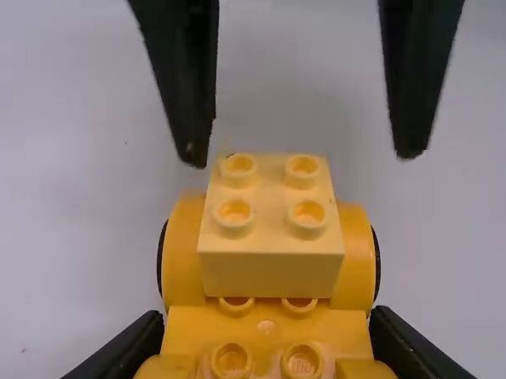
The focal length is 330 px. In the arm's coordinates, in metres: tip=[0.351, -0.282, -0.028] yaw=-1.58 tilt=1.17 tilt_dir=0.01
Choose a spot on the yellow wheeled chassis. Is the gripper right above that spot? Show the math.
Yellow wheeled chassis: pixel (266, 330)
Where the gripper would land: (266, 328)
Gap right in the picture: about 0.001 m
Gap up in the picture: about -0.007 m
Picture right, in the arm's axes = (cos(yaw), sin(yaw)) = (cos(-1.58), sin(-1.58)) = (-0.009, -1.000)
Picture up, in the arm's axes = (-sin(yaw), cos(yaw)) = (1.000, -0.009)
Move = gap right * picture right + gap up * picture up = 0.001 * (-0.009, -1.000) + (-0.007) * (1.000, -0.009) = (-0.007, -0.001) m
Target = tip + move = (0.351, -0.282) + (-0.007, -0.001) = (0.344, -0.283) m
Distance to move = sqrt((-0.007)^2 + (-0.001)^2) = 0.007 m
Lined up (within 0.02 m)? 0.007 < 0.02, so yes
